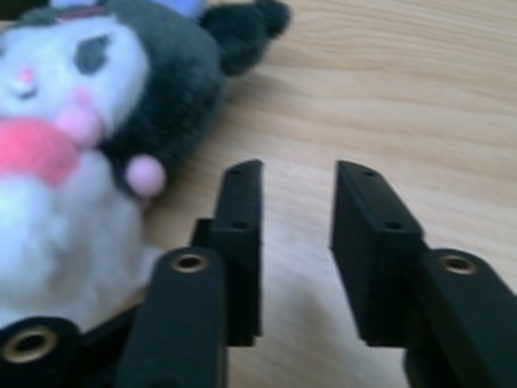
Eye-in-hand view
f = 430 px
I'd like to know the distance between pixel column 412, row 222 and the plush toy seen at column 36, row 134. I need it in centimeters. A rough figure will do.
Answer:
8 cm
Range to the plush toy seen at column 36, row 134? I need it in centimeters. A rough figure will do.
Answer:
9 cm
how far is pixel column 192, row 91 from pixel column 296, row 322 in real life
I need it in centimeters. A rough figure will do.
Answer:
7 cm
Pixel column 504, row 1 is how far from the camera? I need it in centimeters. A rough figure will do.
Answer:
20 cm
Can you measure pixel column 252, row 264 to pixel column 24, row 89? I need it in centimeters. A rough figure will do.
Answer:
7 cm
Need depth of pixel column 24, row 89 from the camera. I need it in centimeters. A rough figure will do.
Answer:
10 cm
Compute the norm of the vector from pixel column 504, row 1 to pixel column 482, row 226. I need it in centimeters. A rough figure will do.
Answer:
13 cm
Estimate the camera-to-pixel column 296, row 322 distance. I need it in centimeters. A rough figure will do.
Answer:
12 cm
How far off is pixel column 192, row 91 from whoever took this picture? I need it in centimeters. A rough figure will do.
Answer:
11 cm
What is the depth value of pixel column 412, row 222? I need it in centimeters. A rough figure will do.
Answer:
7 cm
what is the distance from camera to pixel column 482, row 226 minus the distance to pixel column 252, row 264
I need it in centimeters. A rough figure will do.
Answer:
6 cm
